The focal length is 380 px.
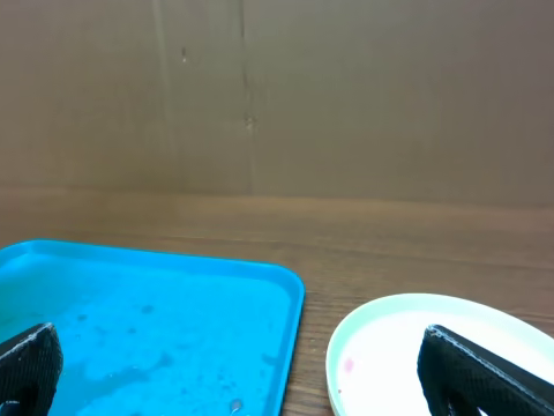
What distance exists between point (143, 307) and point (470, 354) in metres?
0.354

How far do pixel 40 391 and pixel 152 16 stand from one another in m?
0.597

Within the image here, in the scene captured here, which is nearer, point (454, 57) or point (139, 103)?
point (454, 57)

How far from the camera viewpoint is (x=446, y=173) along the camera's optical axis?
0.582m

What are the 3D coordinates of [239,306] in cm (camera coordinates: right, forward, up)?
(-3.9, 37.8, -10.0)

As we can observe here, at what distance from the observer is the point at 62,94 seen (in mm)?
633

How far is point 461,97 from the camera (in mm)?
537

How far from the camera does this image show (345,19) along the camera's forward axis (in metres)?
0.518

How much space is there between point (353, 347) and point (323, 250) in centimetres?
18.1

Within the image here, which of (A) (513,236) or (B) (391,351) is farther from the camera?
(A) (513,236)

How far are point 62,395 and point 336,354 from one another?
8.59 inches

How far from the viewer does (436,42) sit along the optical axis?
51.3cm

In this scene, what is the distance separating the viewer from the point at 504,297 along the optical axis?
0.392 m

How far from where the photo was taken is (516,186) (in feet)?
1.882

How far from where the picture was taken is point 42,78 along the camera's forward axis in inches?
24.68

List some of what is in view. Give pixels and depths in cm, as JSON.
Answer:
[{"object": "plate", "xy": [389, 358], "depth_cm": 31.0}]

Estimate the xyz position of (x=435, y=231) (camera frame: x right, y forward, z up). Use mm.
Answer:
(207, 517, -31)

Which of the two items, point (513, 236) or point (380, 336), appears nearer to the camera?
point (380, 336)
